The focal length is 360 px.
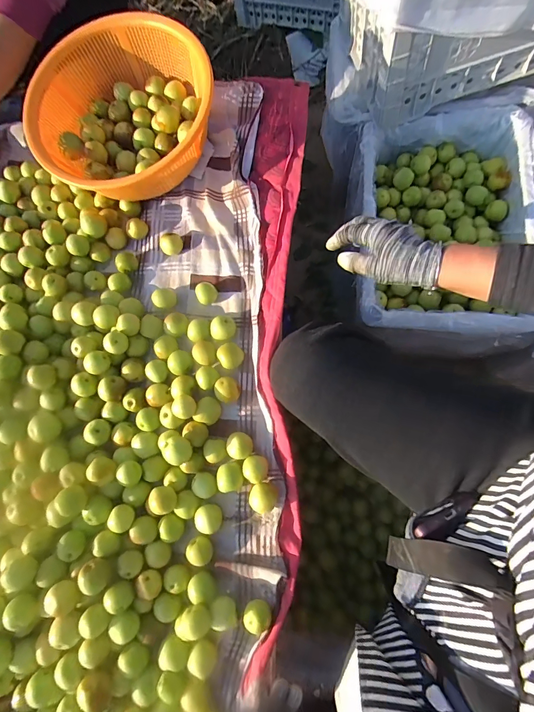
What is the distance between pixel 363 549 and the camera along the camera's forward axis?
0.627m

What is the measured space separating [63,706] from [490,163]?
3.464 ft

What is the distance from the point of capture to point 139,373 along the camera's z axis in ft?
1.595

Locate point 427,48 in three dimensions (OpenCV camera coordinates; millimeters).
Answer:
(250, -479, 562)

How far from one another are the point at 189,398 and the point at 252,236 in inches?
9.59

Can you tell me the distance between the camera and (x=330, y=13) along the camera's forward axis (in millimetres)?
1026

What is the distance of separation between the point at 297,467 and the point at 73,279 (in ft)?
1.597

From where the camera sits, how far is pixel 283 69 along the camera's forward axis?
42.16 inches

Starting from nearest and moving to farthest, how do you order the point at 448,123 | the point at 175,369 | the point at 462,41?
1. the point at 175,369
2. the point at 462,41
3. the point at 448,123

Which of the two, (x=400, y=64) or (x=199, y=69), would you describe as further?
(x=400, y=64)

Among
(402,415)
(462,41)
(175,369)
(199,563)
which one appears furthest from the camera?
(462,41)

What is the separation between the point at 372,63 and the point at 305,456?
2.364 feet

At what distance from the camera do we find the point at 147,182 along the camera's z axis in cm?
48.8

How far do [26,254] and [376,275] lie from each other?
19.34 inches

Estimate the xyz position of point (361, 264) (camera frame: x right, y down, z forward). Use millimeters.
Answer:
(112, -108, 427)

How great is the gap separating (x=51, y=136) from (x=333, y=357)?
0.515 metres

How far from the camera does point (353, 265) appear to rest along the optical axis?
436 millimetres

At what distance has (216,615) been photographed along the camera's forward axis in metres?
0.404

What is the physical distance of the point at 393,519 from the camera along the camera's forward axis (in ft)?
2.097

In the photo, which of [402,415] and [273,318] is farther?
[273,318]

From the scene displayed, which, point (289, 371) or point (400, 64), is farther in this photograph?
point (400, 64)

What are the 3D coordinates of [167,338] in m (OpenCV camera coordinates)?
(-0.137, -0.024, 0.491)

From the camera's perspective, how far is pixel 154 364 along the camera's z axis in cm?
48.5
